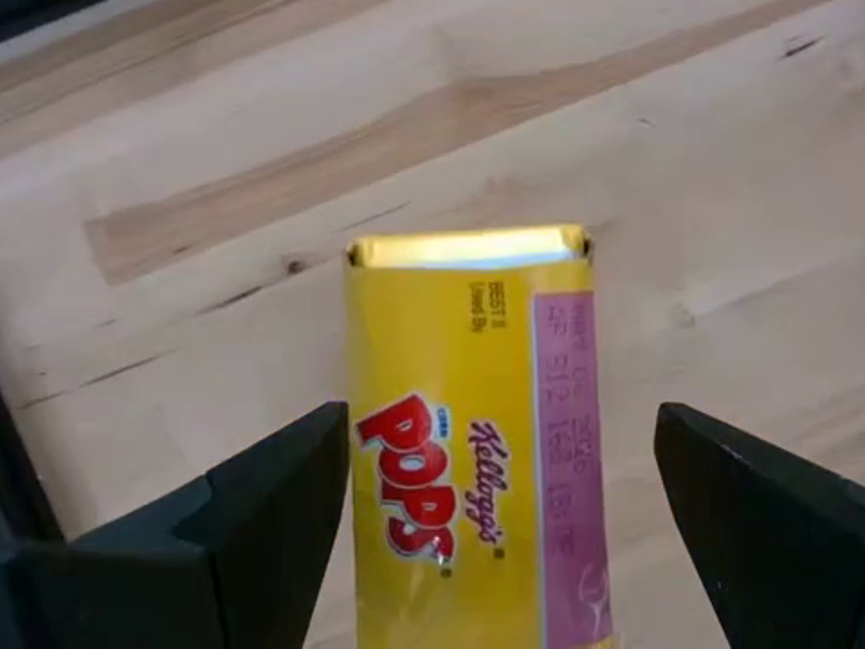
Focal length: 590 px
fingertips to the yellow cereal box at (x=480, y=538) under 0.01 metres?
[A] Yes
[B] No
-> B
